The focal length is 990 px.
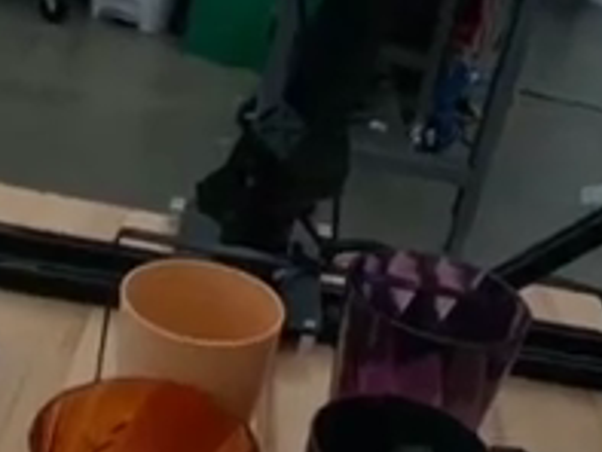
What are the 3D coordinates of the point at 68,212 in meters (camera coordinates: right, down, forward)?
(-0.203, -0.010, 0.900)

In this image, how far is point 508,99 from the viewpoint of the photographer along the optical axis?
253.3cm

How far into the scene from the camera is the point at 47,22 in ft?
14.179

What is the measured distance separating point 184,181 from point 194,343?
274.0 cm

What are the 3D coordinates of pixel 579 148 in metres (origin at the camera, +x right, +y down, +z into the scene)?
(1.206, -0.334, 4.259)

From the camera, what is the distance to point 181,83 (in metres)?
4.003

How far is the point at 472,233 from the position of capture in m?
3.179

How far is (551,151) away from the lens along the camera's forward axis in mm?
4171

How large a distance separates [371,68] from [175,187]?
2431 millimetres

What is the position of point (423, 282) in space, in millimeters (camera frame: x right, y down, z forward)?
(63, 29, 501)

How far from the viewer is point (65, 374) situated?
690mm

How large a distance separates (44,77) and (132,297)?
3389 mm

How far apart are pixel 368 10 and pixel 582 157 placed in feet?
12.160

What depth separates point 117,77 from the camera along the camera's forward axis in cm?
387.9

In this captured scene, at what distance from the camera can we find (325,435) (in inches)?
16.08

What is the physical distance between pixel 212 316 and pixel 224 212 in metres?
0.266

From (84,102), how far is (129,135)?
1.013ft

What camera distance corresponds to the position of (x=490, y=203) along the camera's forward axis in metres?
3.469
